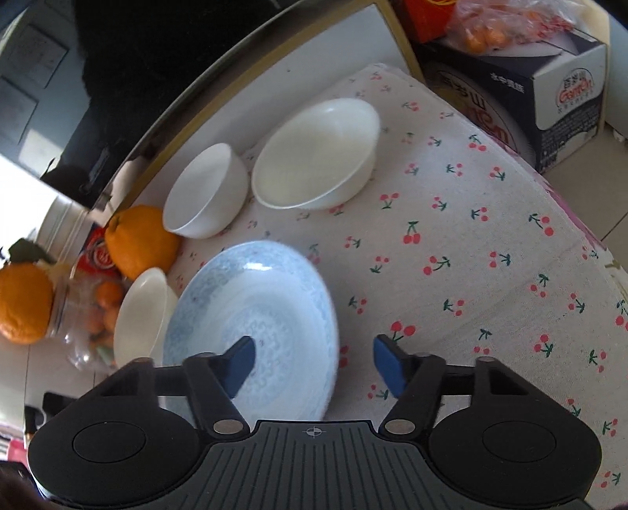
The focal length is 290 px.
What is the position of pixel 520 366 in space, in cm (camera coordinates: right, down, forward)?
(10.8, 5.1, 12.1)

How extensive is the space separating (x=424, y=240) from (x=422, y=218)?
0.017 meters

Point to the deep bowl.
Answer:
(206, 192)

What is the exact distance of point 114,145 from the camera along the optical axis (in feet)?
0.841

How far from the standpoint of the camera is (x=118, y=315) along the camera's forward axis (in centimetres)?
28.8

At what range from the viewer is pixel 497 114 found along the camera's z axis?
395 millimetres

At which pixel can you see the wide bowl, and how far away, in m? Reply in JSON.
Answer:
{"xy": [318, 153], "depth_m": 0.256}

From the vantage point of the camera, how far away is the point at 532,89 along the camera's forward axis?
263mm

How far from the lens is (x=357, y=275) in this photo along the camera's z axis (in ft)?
0.653

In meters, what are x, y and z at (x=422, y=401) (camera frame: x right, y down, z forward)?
(0.027, 0.033, 0.066)

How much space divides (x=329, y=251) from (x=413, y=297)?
0.251ft

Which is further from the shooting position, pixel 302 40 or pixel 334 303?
pixel 302 40

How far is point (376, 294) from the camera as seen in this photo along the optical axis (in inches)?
7.34

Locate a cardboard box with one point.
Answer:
[550,90]

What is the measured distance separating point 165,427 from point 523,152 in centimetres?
59.6

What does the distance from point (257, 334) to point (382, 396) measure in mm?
106

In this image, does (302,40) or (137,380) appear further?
(302,40)

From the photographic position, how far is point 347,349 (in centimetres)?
18.2

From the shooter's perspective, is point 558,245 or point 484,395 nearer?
point 484,395

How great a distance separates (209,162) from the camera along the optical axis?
309 mm
